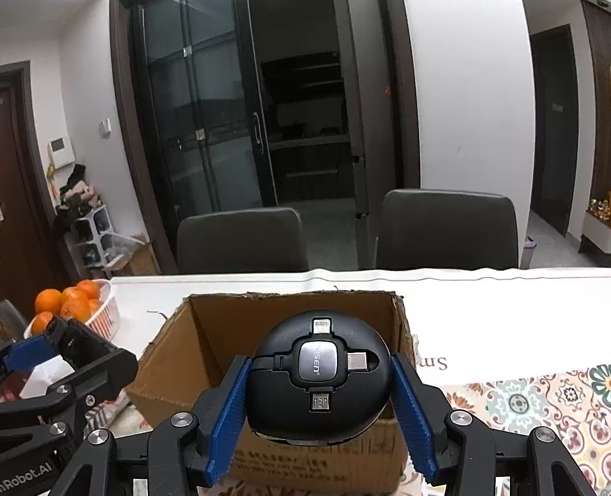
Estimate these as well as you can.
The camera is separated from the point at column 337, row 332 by 9.9 cm.
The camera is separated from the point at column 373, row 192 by 157.2 cm.
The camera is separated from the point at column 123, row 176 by 155.2 cm.
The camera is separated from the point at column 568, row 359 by 29.3 cm.
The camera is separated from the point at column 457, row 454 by 5.4 cm.
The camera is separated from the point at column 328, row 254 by 222.8 cm.
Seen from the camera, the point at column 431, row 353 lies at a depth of 37.6 cm.
